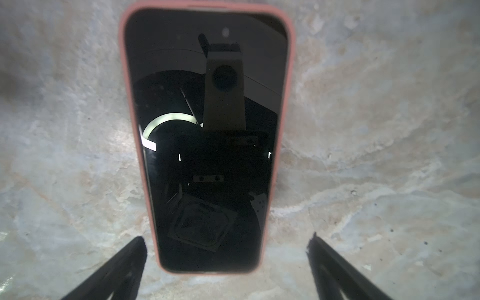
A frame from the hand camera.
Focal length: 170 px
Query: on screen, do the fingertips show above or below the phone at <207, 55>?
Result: Below
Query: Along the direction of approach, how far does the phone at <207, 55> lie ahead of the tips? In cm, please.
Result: About 2.9 centimeters
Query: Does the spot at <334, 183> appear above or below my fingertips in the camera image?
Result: Above
